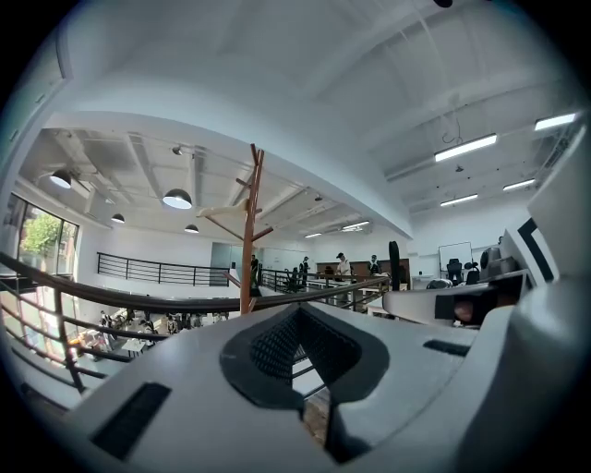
Tell me the distance from the camera to the spot at <204, 290>. (in m) Return JSON.
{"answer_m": 5.15}
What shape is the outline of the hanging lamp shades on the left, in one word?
Dome
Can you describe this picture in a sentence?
A fisheye view from a gripper shows a white upper-level workspace with dark railings, a wooden coat stand, a few people in the distance and a lower floor with desks to the left.
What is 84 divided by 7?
84 divided by 7 is 12.
Does the spot at <324, 228> fall at a range of less than 2.5m from the camera? Return JSON.
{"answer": false}
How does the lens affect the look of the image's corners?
The wide fisheye lens leaves the corners black.
Work out whether the spot at <369, 207> or the coat rack @ <247, 241> is the more distant one. Return JSON.
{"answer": "spot at <369, 207>"}
Distance between the spot at <397, 129> and the coat rack @ <247, 241> please
(in m) Return JSON.
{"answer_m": 3.39}
